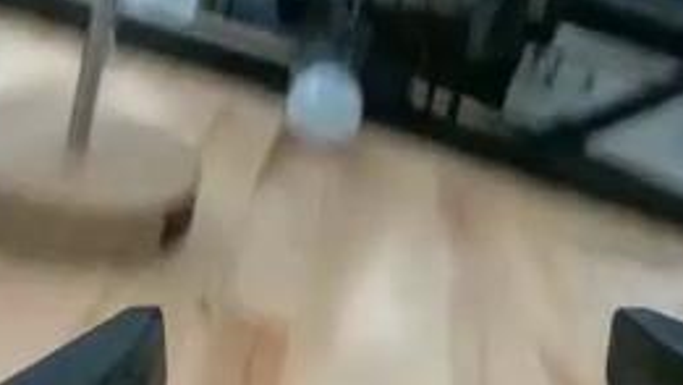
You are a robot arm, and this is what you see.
- If I'm looking through this camera, how far away is the point at (302, 140)?
- 665 millimetres
- Assess if the point at (328, 273) is at a larger distance from the camera than the point at (624, 195). Answer yes or no.
- No
- Depth comparison between the point at (582, 14) and the point at (482, 339): which is farther?
- The point at (582, 14)
- Give an estimate of the distance between the point at (582, 14) and the point at (624, 195).
- 361 millimetres
- what depth is the point at (119, 265) at
- 423 millimetres
- How far back from the lens is the point at (249, 336)?
- 405 millimetres
